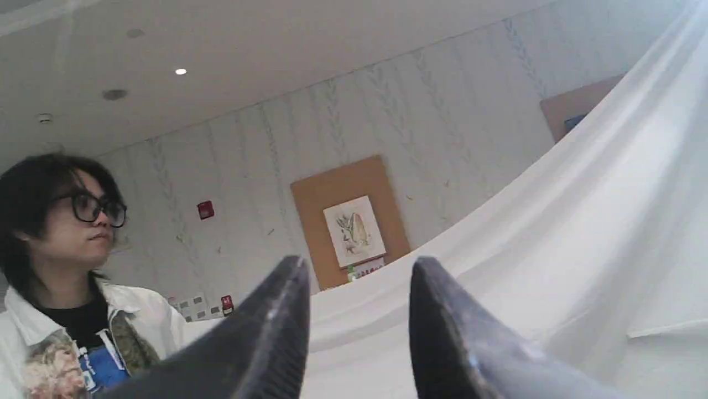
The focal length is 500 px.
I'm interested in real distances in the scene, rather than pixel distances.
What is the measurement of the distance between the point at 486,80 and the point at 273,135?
7.292ft

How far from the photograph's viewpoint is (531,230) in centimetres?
148.5

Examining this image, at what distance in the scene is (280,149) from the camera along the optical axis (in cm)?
527.4

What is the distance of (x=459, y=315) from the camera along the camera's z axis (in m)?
0.089

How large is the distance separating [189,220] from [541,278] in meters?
4.464

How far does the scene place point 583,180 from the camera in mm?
1490

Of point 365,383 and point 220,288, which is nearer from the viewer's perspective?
point 365,383

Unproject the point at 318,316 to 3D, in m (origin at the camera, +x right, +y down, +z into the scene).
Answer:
(-0.114, 0.424, 1.504)

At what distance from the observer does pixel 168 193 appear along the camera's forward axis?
5.389m

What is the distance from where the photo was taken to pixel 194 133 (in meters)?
5.482

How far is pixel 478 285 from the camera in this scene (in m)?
1.503

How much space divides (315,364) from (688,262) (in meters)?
1.122

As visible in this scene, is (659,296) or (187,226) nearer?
(659,296)

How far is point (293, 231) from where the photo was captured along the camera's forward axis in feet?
16.800

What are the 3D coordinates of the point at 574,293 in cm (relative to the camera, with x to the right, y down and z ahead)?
(61.2, 33.9, 143.6)

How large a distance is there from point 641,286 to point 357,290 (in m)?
0.828

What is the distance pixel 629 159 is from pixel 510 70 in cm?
357.6

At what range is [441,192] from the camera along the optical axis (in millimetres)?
4929

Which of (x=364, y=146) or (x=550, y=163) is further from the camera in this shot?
(x=364, y=146)

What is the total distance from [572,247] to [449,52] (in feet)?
12.718

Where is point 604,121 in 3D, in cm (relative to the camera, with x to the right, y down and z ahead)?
(72.4, -15.2, 149.6)
